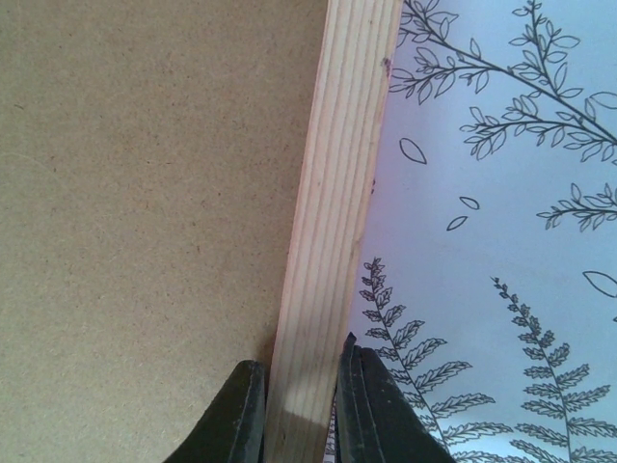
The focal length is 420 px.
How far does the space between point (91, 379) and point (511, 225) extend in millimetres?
110

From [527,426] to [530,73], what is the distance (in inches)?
3.21

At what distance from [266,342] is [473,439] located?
0.056 meters

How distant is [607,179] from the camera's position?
0.094m

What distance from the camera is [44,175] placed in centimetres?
10.0

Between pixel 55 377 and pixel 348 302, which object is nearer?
pixel 348 302

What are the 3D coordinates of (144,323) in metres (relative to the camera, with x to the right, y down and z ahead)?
(-0.041, 0.023, 0.099)

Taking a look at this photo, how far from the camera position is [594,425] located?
9.7cm

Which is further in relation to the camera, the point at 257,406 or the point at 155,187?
the point at 155,187

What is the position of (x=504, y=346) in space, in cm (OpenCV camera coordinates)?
(4.6, 2.7, 9.9)

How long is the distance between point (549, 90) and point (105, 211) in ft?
0.349

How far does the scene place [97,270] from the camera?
100 millimetres

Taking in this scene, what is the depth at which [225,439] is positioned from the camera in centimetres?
6.0

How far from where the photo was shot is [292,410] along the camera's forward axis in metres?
0.065

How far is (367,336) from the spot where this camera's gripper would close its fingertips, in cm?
2.2

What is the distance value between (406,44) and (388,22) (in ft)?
0.065

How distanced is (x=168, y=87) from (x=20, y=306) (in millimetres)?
69

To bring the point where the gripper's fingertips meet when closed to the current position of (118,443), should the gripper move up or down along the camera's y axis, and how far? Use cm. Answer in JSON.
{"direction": "down", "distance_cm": 2.0}

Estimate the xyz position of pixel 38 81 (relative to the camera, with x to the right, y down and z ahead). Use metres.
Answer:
(-0.067, -0.037, 0.098)

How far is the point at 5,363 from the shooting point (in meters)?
0.106

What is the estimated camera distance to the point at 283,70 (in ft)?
0.298

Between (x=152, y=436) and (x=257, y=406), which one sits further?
(x=152, y=436)

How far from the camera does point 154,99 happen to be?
95 mm

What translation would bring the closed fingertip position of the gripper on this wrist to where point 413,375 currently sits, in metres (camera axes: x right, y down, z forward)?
(0.029, 0.001, 0.008)

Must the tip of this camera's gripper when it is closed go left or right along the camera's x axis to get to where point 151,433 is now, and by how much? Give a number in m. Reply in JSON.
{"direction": "left", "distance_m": 0.037}
